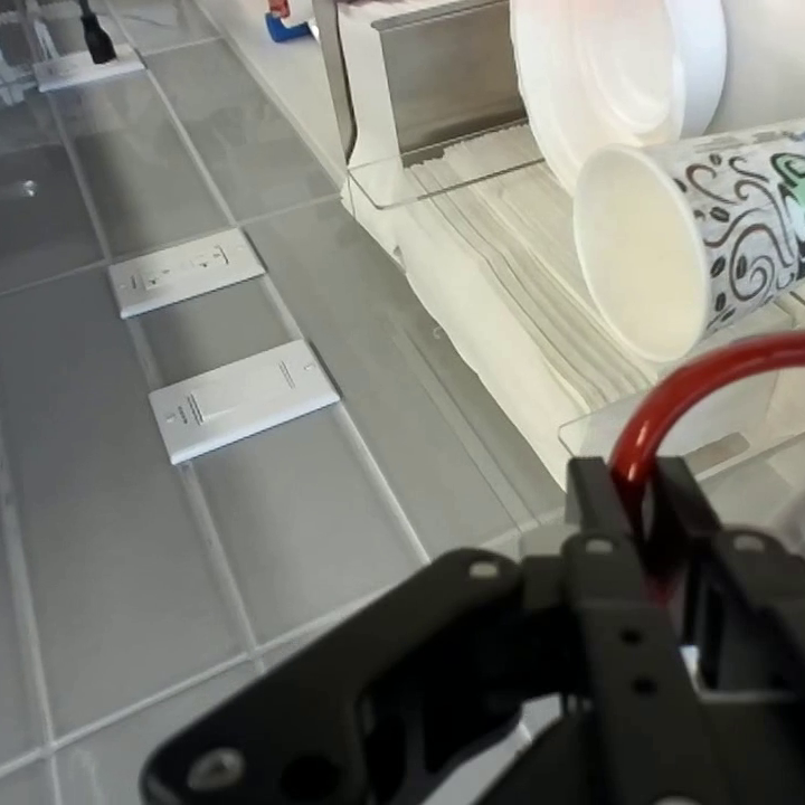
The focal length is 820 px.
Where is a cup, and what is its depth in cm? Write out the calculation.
Position in the image: (714, 216)
Edges: (727, 133), (751, 309)
Size in pixels = sqrt((751 - 727)**2 + (309 - 133)**2) = 178 px
True size ~ 6.8 cm
Distance from the camera = focal length * true size / size in pixels = 820 * 6.8 / 178 = 31.3 cm
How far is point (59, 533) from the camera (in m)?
0.480
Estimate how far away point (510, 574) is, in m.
0.120
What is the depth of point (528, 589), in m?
0.125
